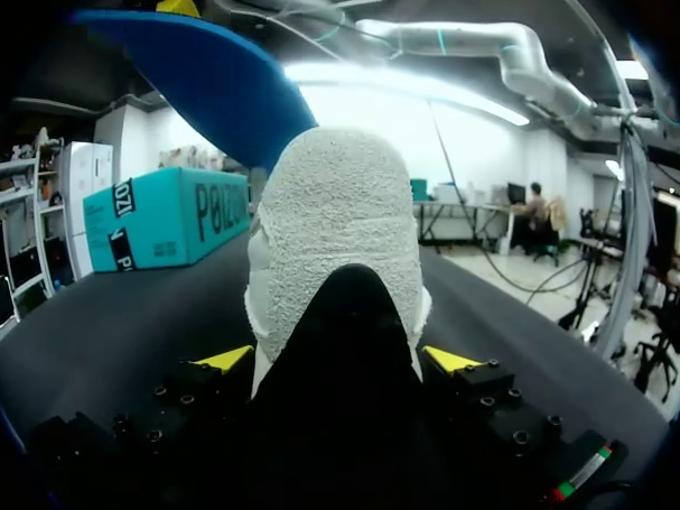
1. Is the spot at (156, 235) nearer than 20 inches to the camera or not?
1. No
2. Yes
2. Yes
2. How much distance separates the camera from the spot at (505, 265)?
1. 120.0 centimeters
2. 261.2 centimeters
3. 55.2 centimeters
2. 261.2 centimeters
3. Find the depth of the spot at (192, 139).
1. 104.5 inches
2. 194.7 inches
1. 104.5 inches
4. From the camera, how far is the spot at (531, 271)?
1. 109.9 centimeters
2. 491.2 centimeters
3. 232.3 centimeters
3. 232.3 centimeters
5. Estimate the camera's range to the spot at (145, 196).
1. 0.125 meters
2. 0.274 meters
2. 0.274 meters
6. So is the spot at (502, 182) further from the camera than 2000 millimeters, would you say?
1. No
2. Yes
2. Yes
